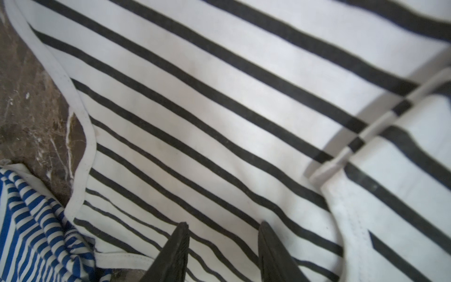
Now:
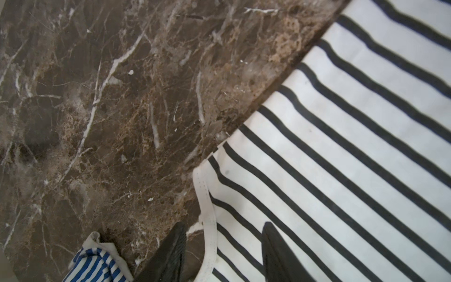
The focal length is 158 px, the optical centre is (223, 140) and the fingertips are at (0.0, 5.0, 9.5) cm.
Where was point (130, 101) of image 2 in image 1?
out of view
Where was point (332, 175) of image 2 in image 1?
out of view
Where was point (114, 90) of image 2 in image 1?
out of view
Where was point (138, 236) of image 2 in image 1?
[37, 145]
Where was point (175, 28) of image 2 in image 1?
out of view
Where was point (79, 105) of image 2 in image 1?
out of view
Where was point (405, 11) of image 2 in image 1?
out of view
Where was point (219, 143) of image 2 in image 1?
out of view
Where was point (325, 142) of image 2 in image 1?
out of view
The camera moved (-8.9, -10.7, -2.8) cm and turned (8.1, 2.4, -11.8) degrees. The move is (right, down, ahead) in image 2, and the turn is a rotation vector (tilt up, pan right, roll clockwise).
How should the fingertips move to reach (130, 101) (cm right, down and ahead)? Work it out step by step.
In image 1: out of view, so can't triangulate
Estimated depth ≈ 16.0 cm
Right of the camera ≈ -9.5 cm
Down from the camera ≈ -3.7 cm
From the fingertips = (right, down, depth) - fingertips = (-9.5, -3.7, 16.0) - (0.0, 5.0, 9.5) = (-9.5, -8.7, 6.5) cm
Would closing now pinch that exact spot? no
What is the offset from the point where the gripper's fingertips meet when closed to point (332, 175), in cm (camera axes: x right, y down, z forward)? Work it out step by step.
In image 1: out of view, so can't triangulate
Estimated depth ≈ 11.3 cm
Right of the camera ≈ 7.8 cm
Down from the camera ≈ 2.3 cm
From the fingertips = (right, down, depth) - fingertips = (7.8, 2.3, 11.3) - (0.0, 5.0, 9.5) = (7.8, -2.7, 1.8) cm
Would closing now pinch that exact spot? no
